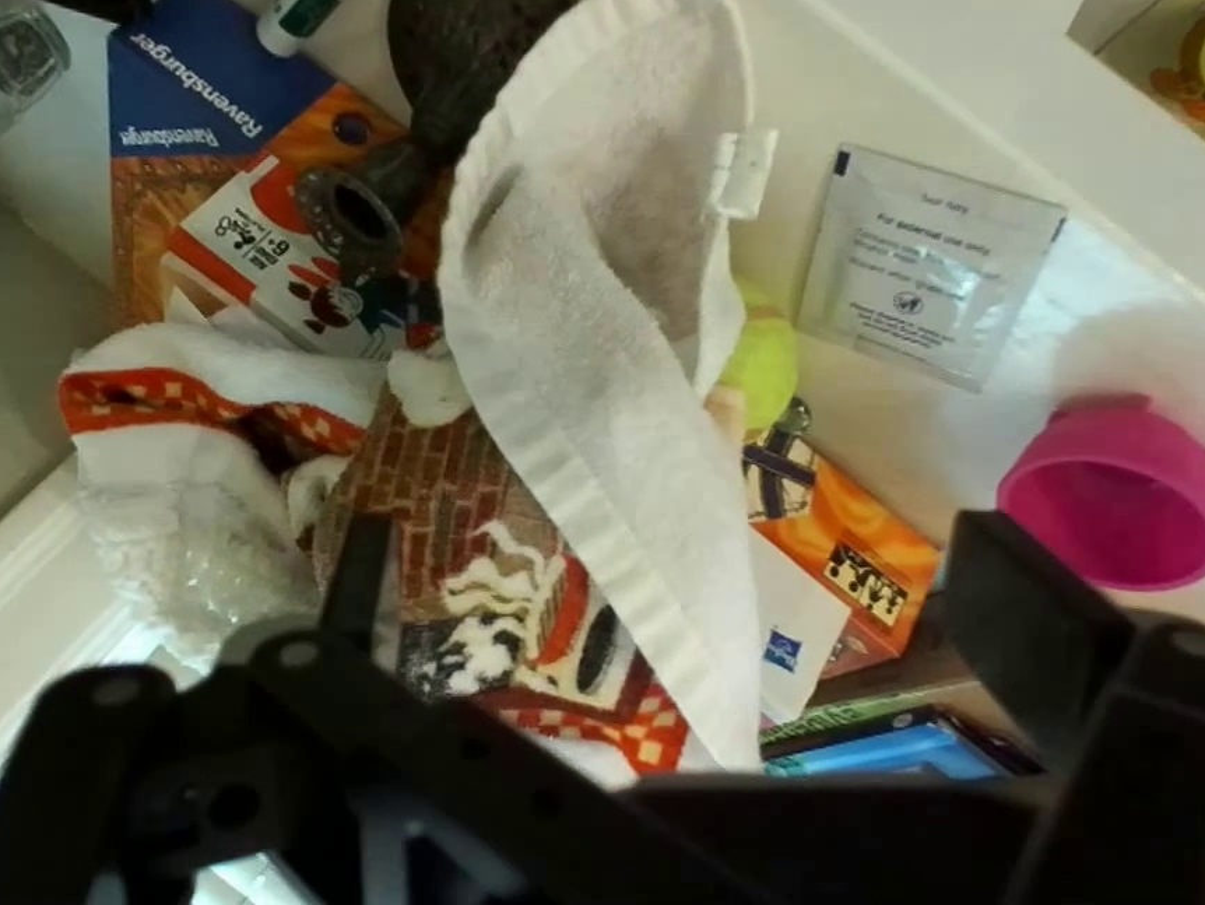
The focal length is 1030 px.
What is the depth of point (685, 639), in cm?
27.1
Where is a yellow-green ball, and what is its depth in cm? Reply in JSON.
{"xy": [763, 360], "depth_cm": 32.6}
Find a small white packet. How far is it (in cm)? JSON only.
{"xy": [927, 265], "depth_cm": 31.3}
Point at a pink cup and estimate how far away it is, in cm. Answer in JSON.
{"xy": [1116, 493], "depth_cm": 31.9}
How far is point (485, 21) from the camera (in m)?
0.333
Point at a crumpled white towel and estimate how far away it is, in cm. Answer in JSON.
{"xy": [578, 249], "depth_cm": 28.3}
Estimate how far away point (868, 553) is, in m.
0.384
